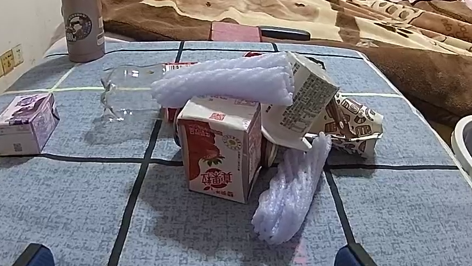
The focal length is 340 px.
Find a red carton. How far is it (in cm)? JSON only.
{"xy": [220, 130], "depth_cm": 21.8}
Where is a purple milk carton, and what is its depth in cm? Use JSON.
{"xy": [25, 125], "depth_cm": 29.0}
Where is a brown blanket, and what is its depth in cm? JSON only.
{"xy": [455, 63], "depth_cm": 65.0}
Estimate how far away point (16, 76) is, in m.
1.415
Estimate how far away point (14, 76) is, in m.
1.399
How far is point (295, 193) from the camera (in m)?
0.209
